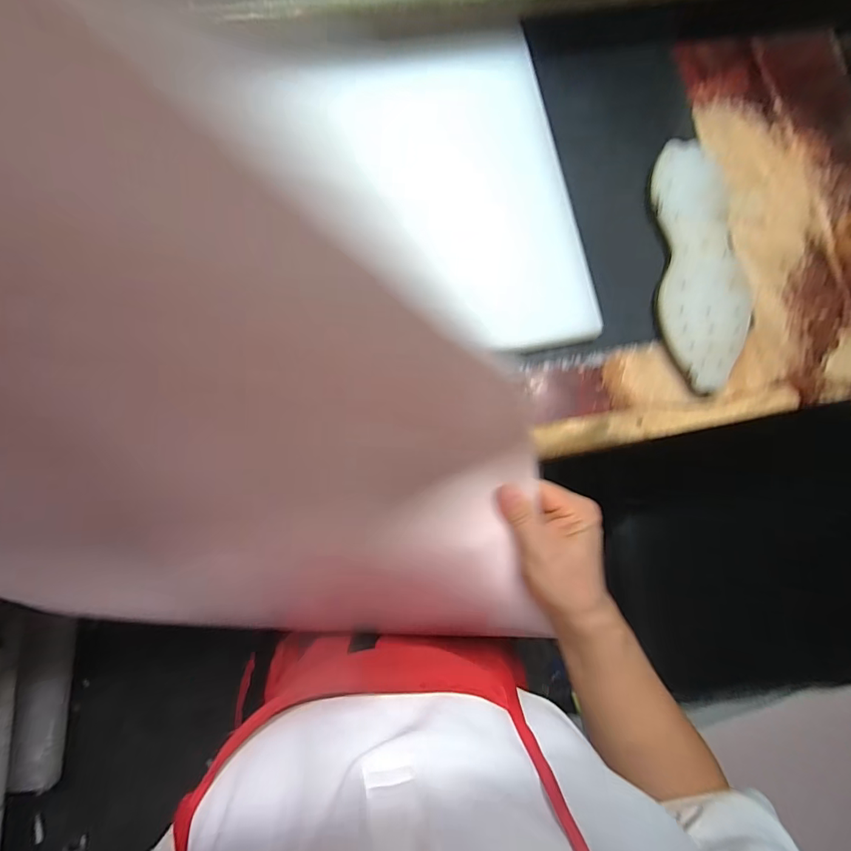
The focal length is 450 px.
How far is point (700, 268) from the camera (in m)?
0.483
